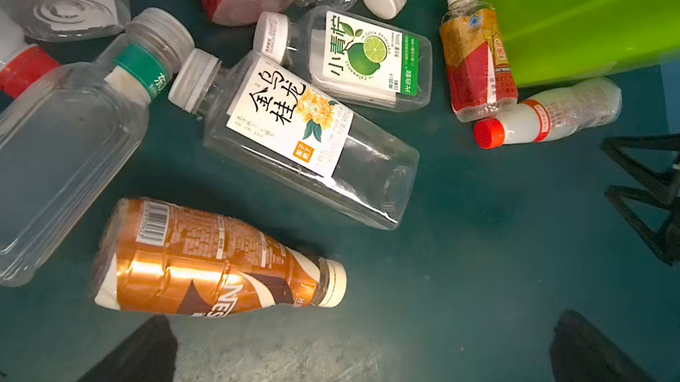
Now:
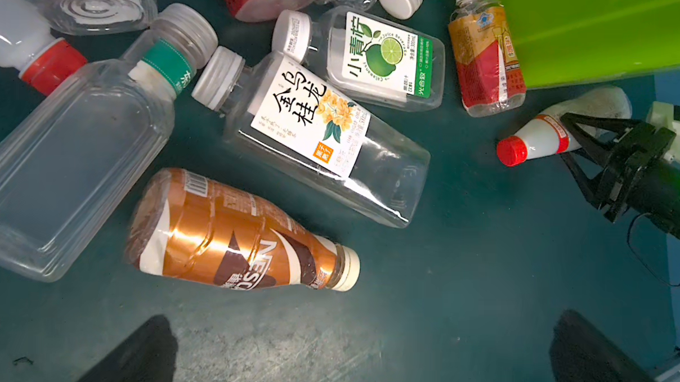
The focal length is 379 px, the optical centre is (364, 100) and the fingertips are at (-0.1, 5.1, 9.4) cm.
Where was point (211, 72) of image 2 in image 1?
[186, 74]
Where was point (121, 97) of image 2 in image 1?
[88, 98]
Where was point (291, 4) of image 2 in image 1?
[270, 6]
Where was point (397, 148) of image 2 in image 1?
[386, 149]
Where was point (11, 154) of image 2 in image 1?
out of view
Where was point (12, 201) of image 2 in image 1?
out of view
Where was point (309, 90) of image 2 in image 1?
[288, 89]
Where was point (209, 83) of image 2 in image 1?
[184, 84]
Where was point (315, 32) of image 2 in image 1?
[294, 33]
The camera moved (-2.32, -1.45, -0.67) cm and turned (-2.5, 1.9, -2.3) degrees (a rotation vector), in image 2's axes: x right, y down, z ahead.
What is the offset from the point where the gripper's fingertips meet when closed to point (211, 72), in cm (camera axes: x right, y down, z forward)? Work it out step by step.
In image 1: (186, 74)
Lens distortion: small
Corrected for the turn = (186, 74) rotated by (2.5, -1.9, 2.3) degrees = (171, 49)
Shift in x = 171 − 211 = -40 px
Pixels from centre = 171 − 364 = -193 px
Depth = (focal length × move right − pixels from centre × move ahead) ÷ shift = (379 × (-2.32) − (-193) × (-0.67)) ÷ (-40) = (-879.28 − 129.31) ÷ (-40) = -1008.59 ÷ (-40) = 25.2 cm
Right of the camera ≈ -10.2 cm
Down from the camera ≈ -1.7 cm
From the fingertips = (right, down, depth) − fingertips = (-10.2, -1.7, 25.2) − (-0.1, 5.1, 9.4) = (-10.1, -6.8, 15.8) cm
Would closing now pinch that exact spot? no
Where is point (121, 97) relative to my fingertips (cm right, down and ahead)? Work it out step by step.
In image 1: (88, 98)
Lens distortion: small
Corrected for the turn = (88, 98) rotated by (2.5, -1.9, 2.3) degrees = (68, 70)
Shift in x = 68 − 121 = -53 px
Pixels from centre = 68 − 364 = -296 px
Depth = (focal length × move right − pixels from centre × move ahead) ÷ shift = (379 × (-2.32) − (-296) × (-0.67)) ÷ (-53) = (-879.28 − 198.32) ÷ (-53) = -1077.6 ÷ (-53) = 20.3 cm
Right of the camera = (x − centre x) × depth ÷ focal length = (121 − 364) × 20.3 ÷ 379 = -13.0 cm
Down from the camera = (y − centre y) × depth ÷ focal length = (97 − 100) × 20.3 ÷ 379 = -0.2 cm
From the fingertips = (right, down, depth) − fingertips = (-13.0, -0.2, 20.3) − (-0.1, 5.1, 9.4) = (-12.9, -5.3, 10.9) cm
Would closing now pinch that exact spot? no
